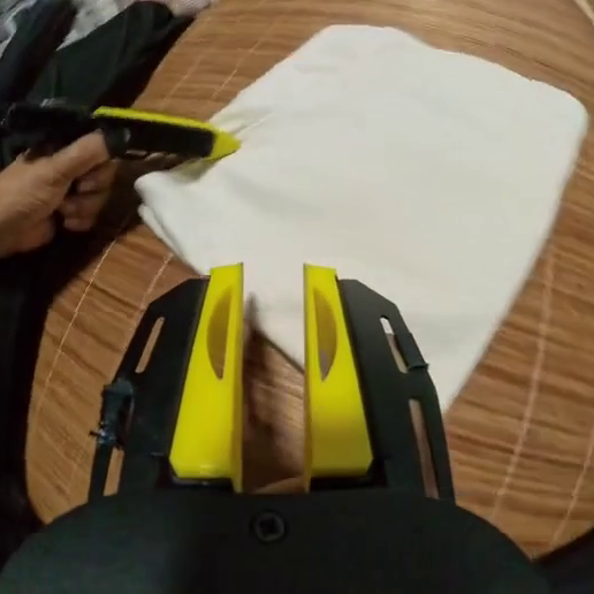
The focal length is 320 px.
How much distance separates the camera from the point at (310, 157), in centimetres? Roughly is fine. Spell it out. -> thirty-one centimetres
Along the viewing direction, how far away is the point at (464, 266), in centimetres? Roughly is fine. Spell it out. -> twenty-five centimetres
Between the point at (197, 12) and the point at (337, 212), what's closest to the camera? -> the point at (337, 212)
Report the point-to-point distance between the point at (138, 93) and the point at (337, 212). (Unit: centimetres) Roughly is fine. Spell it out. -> forty-four centimetres
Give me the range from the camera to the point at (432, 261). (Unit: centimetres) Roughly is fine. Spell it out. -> twenty-six centimetres
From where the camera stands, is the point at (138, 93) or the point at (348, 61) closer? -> the point at (348, 61)
